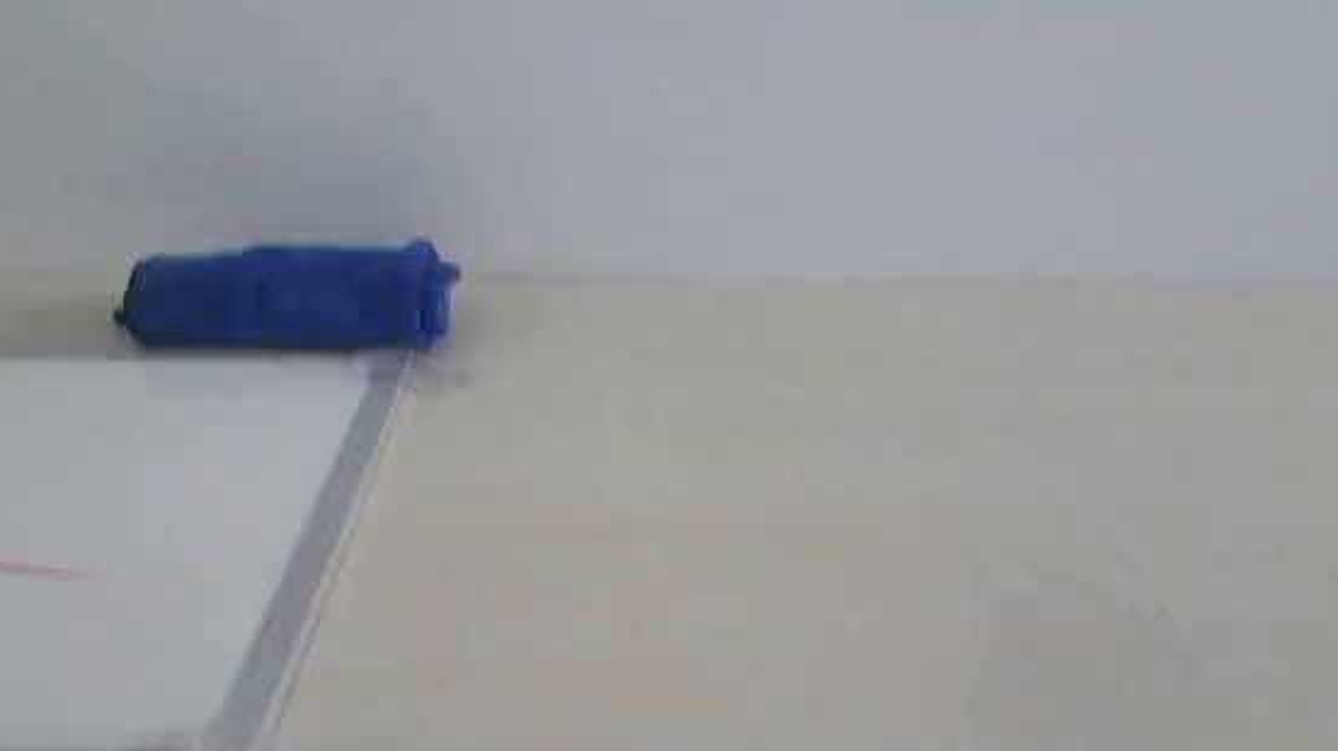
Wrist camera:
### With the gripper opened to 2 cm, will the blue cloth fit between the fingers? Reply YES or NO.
NO

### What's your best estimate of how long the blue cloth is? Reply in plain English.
Based on the photo, the length of the blue cloth is estimated at 15.4 cm.

